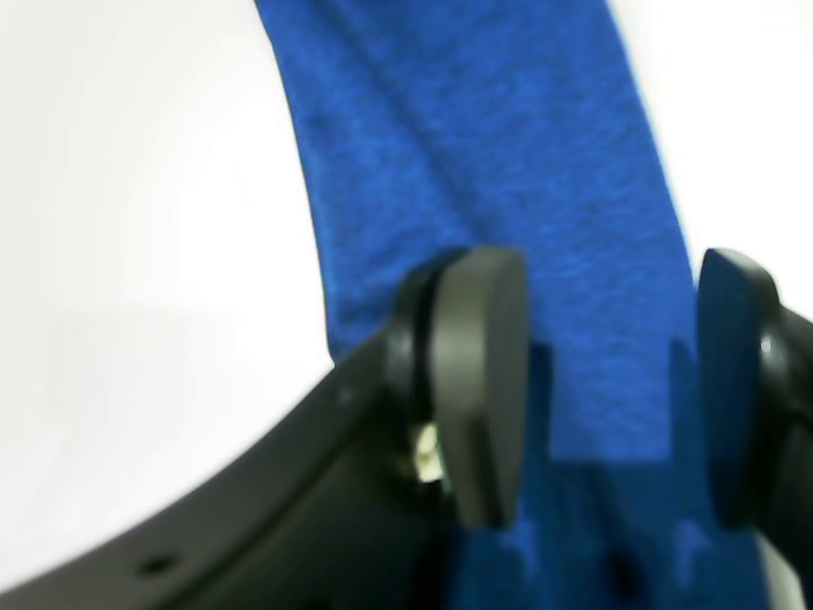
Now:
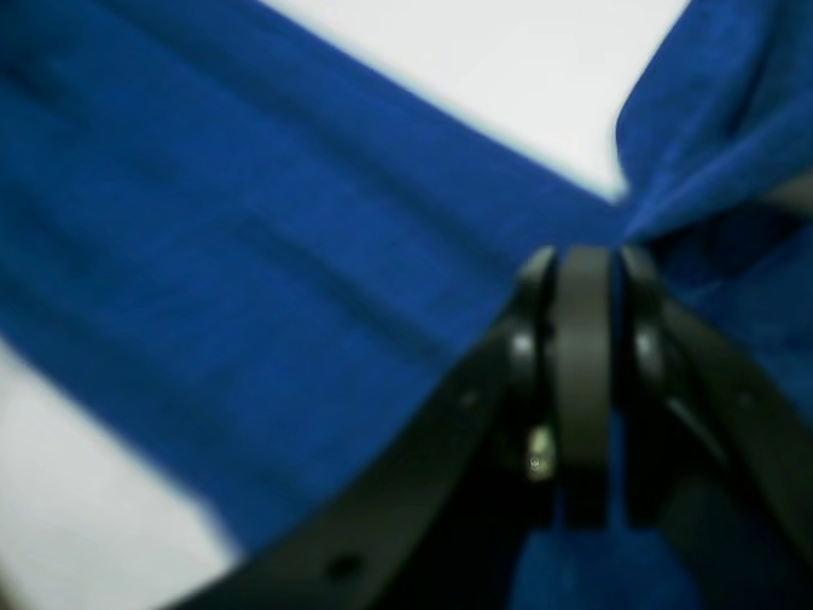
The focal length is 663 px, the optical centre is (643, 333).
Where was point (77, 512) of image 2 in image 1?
out of view
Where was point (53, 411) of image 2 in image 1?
out of view
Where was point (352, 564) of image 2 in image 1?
on the gripper
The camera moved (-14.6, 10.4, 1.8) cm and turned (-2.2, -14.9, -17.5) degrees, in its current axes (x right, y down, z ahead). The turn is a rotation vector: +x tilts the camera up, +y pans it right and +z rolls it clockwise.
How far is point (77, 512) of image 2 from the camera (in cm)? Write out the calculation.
Same point in image 1: out of view, so can't triangulate
Estimated depth ≈ 23.2 cm
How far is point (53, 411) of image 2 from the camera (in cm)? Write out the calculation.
Same point in image 1: out of view, so can't triangulate
Estimated depth ≈ 24.1 cm
